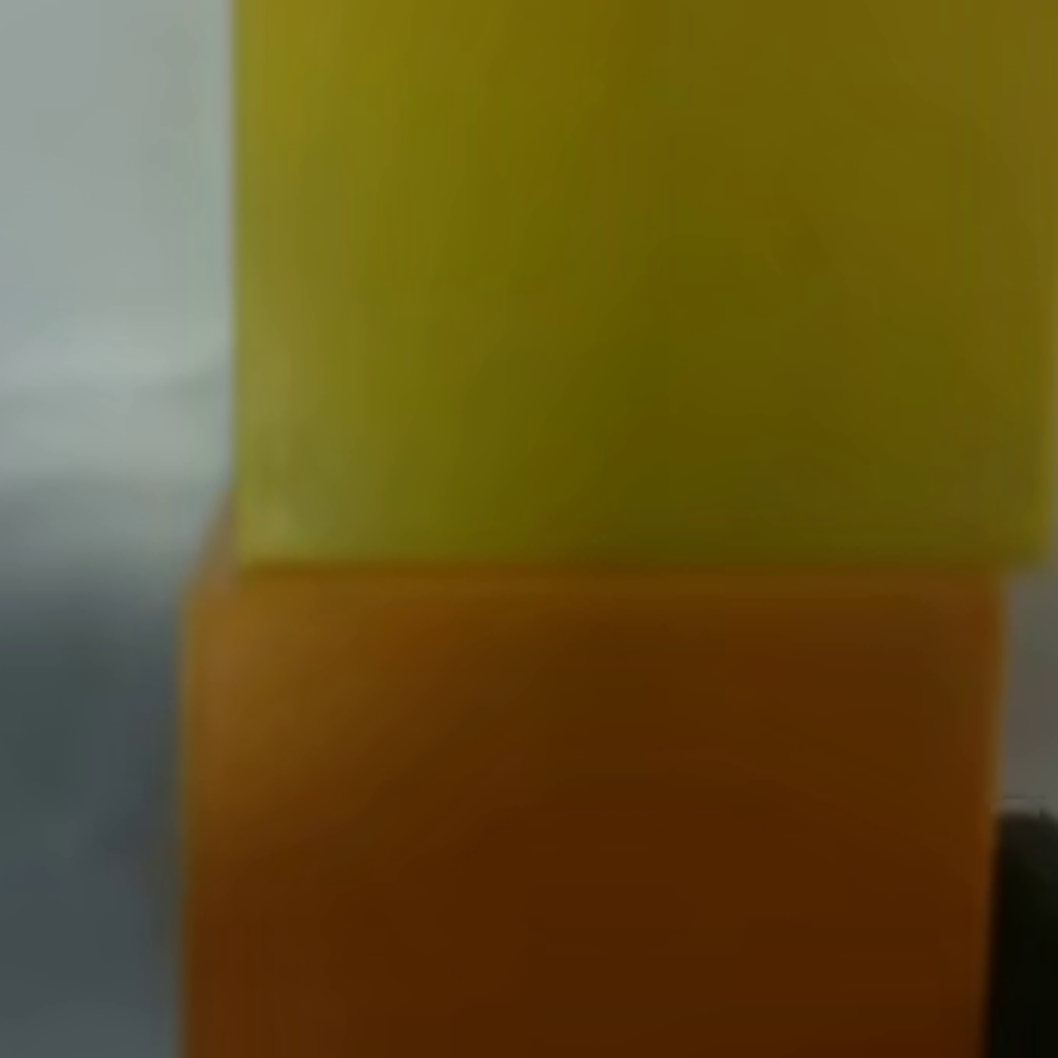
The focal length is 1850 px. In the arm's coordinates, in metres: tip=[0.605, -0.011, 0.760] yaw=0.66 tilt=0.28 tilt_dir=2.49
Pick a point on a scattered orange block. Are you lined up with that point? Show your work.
Scattered orange block: pixel (587, 871)
Going straight down, the gripper lands at: (414, 942)
Offset right in the image ≈ 0.010 m
Offset up in the image ≈ 0.010 m
Image right, in the arm's axes = (cos(yaw), sin(yaw)) = (cos(0.66), sin(0.66)) = (0.790, 0.613)
Image up, in the arm's axes = (-sin(yaw), cos(yaw)) = (-0.613, 0.790)
Move = offset right * image right + offset up * image up = 0.010 * (0.790, 0.613) + 0.010 * (-0.613, 0.790) = (0.002, 0.014) m
Goal = tip + move = (0.605, -0.011) + (0.002, 0.014) = (0.607, 0.003) m
Length of the move = sqrt(0.002^2 + 0.014^2) = 0.014 m
Lined up (within 0.02 m)? 0.014 < 0.02, so yes
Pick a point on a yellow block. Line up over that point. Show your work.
Yellow block: pixel (652, 146)
Going straight down, the gripper lands at: (414, 942)
Offset right in the image ≈ 0.013 m
Offset up in the image ≈ 0.049 m
Image right, in the arm's axes = (cos(yaw), sin(yaw)) = (cos(0.66), sin(0.66)) = (0.790, 0.613)
Image up, in the arm's axes = (-sin(yaw), cos(yaw)) = (-0.613, 0.790)
Move = offset right * image right + offset up * image up = 0.013 * (0.790, 0.613) + 0.049 * (-0.613, 0.790) = (-0.020, 0.047) m
Goal = tip + move = (0.605, -0.011) + (-0.020, 0.047) = (0.585, 0.036) m
Length of the move = sqrt((-0.020)^2 + 0.047^2) = 0.051 m
Lined up before moving (within 0.02 m)? 0.051 >= 0.02, so no
